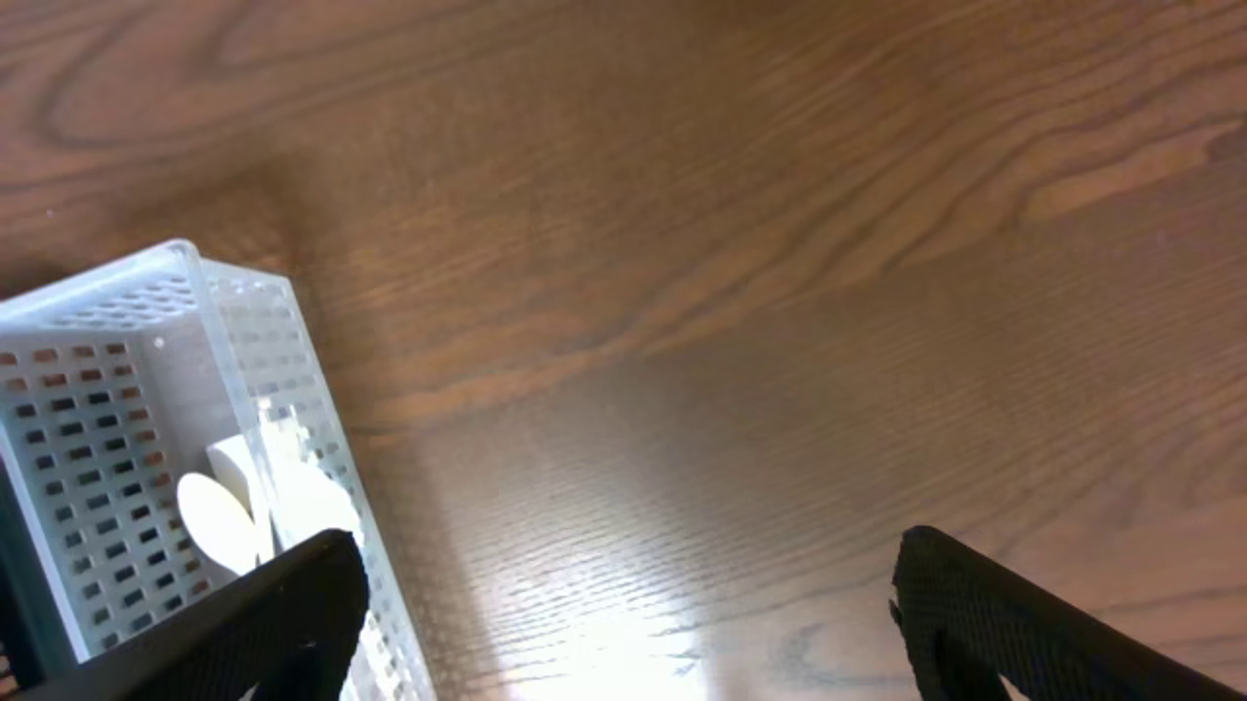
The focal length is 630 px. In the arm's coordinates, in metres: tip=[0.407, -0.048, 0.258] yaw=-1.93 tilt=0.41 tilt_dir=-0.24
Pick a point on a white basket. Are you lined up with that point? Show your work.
White basket: at (152, 347)
Going straight down, the gripper lands at: (644, 397)
Gap right in the picture ≈ -0.297 m
Gap up in the picture ≈ 0.026 m
Picture right, in the arm's axes = (cos(yaw), sin(yaw)) = (cos(-1.93), sin(-1.93)) = (-0.352, -0.936)
Picture up, in the arm's axes = (-sin(yaw), cos(yaw)) = (0.936, -0.352)
Move = gap right · picture right + gap up · picture up = -0.297 · (-0.352, -0.936) + 0.026 · (0.936, -0.352) = (0.129, 0.269) m
Target = tip + move = (0.407, -0.048) + (0.129, 0.269) = (0.536, 0.221) m
Length of the move = √(0.129² + 0.269²) = 0.298 m
Lined up (within 0.02 m)? 0.298 ≥ 0.02, so no
